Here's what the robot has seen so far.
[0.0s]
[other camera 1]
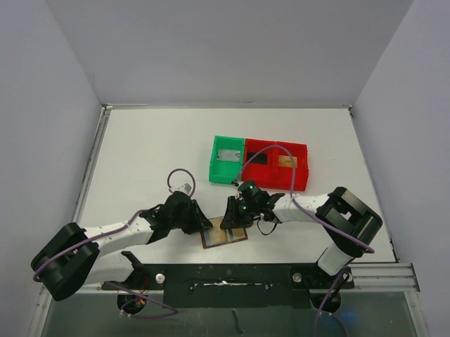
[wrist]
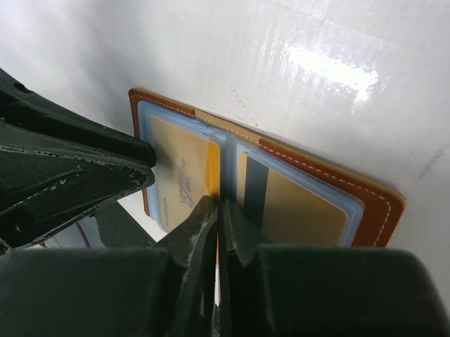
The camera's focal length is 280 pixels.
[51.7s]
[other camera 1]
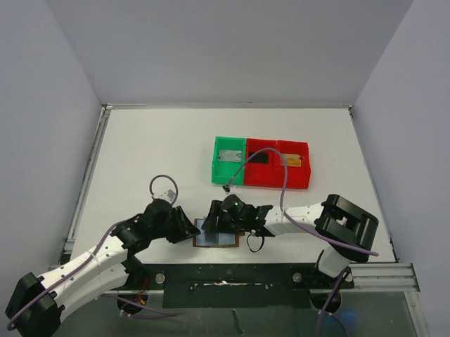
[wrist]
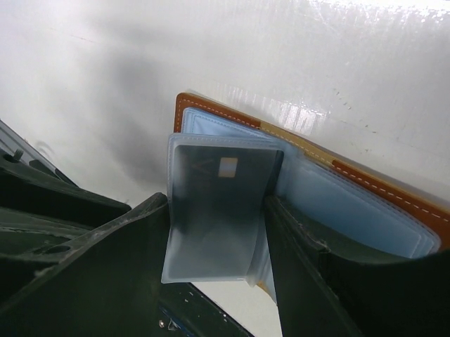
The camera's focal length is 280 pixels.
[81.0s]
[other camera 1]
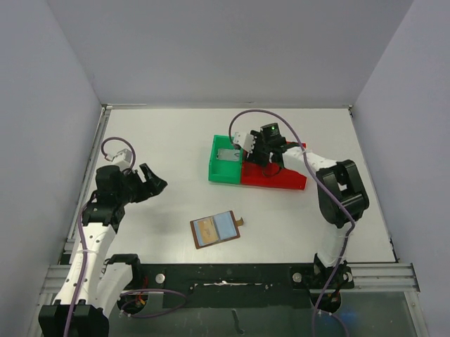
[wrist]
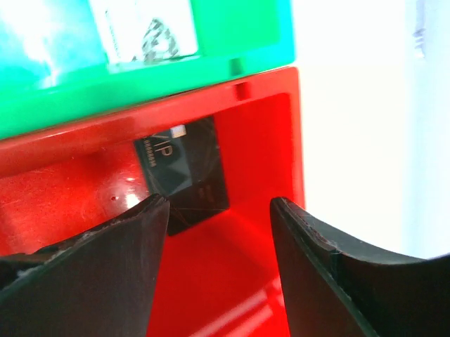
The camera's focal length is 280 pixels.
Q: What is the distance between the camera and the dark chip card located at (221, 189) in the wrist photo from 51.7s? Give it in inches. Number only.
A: 5.5
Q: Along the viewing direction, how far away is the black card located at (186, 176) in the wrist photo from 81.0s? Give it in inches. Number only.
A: 7.6
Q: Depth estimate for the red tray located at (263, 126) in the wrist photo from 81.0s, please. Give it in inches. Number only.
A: 5.7
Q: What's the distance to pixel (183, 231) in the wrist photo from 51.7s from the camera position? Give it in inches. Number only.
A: 5.7
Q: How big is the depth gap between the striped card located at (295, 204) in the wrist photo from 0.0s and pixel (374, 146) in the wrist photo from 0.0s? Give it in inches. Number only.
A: 1.1
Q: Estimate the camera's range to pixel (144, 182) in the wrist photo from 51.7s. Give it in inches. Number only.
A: 9.2
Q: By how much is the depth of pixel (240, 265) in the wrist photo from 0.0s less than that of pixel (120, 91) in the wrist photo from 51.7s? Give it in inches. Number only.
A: 6.9
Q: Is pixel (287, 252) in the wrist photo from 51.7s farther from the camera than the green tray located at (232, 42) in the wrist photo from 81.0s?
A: No
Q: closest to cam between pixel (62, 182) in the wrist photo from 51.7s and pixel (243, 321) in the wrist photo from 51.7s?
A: pixel (62, 182) in the wrist photo from 51.7s
